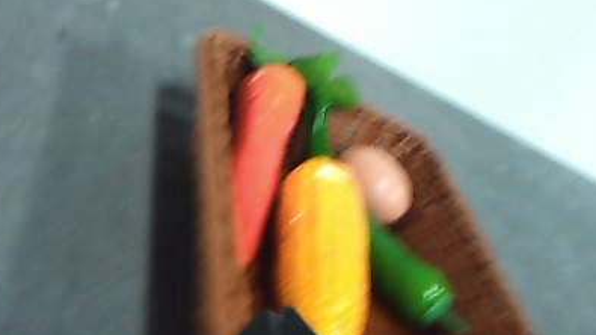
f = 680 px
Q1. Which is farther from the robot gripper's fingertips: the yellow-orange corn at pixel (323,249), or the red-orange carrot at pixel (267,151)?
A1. red-orange carrot

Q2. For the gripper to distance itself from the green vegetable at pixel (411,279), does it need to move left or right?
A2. left

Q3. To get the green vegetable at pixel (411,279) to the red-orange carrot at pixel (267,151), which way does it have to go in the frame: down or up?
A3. up

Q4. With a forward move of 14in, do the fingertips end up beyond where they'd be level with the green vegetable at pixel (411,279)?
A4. Yes

